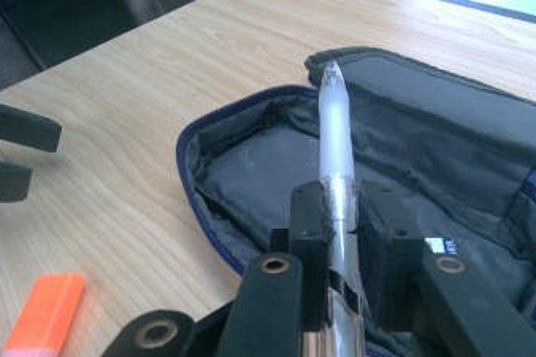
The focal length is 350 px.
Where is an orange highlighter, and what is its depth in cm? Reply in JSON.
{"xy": [35, 341], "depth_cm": 17.0}
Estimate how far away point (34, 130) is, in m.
0.251
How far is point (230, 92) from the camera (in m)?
0.317
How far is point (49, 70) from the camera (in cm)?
37.3
